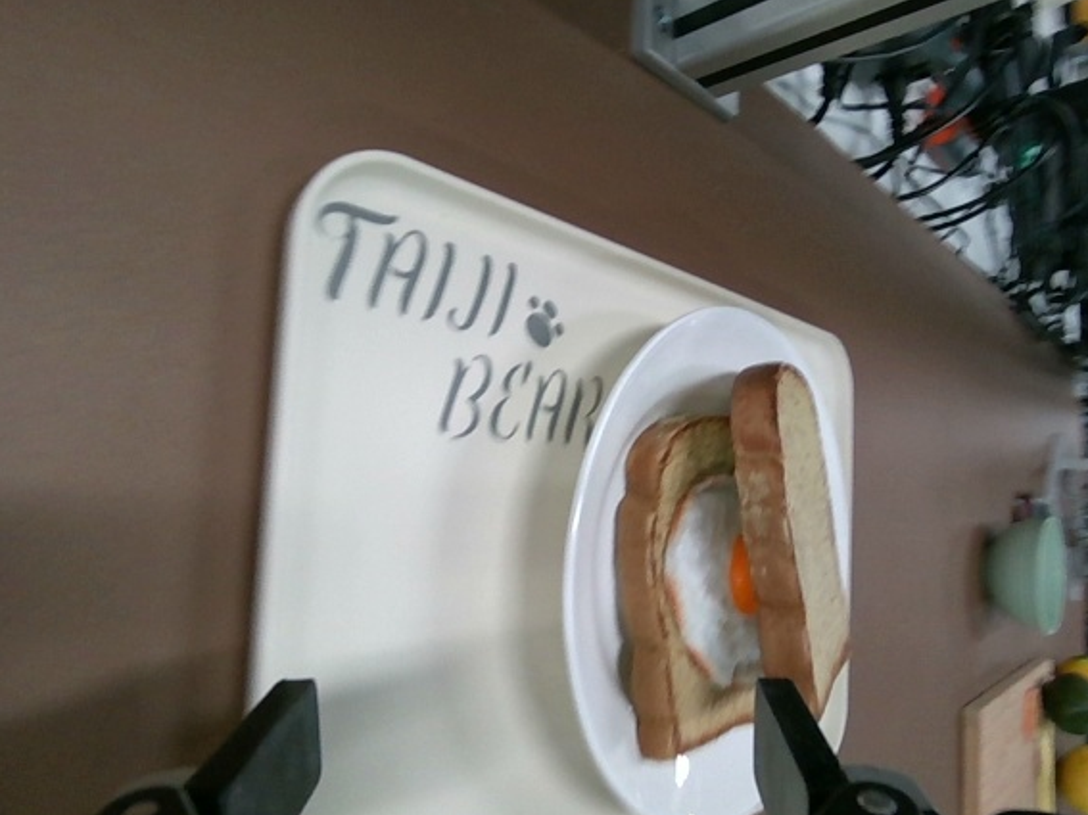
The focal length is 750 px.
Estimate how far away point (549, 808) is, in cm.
28.4
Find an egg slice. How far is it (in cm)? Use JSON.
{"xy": [707, 580], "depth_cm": 31.2}
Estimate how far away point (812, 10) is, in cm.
31.3
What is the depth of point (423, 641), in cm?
24.4
